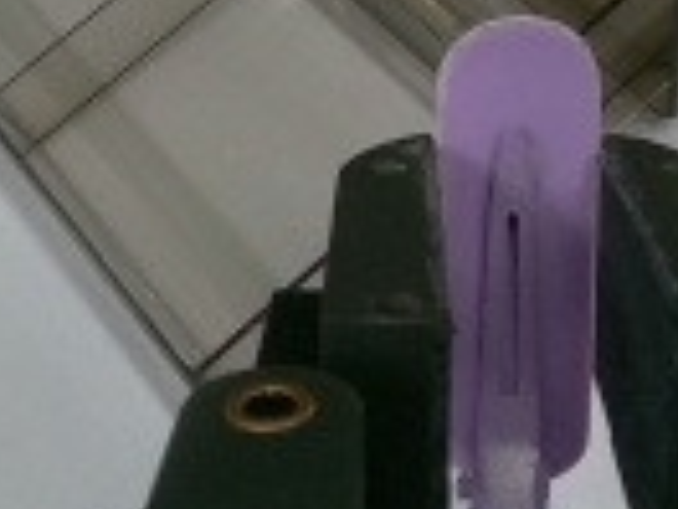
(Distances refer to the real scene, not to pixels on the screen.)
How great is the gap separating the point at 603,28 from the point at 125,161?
0.092 meters

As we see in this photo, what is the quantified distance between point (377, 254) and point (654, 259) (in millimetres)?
20

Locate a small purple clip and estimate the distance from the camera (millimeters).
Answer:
[516, 264], 94 millimeters

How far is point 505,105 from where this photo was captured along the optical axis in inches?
3.66

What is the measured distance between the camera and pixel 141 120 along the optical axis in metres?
0.213

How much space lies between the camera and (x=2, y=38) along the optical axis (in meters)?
0.228

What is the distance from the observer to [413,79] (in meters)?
0.203

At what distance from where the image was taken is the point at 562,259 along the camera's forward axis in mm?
95

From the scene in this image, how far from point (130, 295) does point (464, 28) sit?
0.077 m

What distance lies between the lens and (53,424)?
19.4 centimetres

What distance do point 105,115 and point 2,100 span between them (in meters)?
0.022

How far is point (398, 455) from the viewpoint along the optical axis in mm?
77

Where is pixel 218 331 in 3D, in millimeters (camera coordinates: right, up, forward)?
(-20, -13, 193)

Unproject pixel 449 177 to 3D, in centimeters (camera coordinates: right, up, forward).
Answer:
(1.0, 0.7, 9.4)

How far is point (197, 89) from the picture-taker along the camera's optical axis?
21.3 centimetres
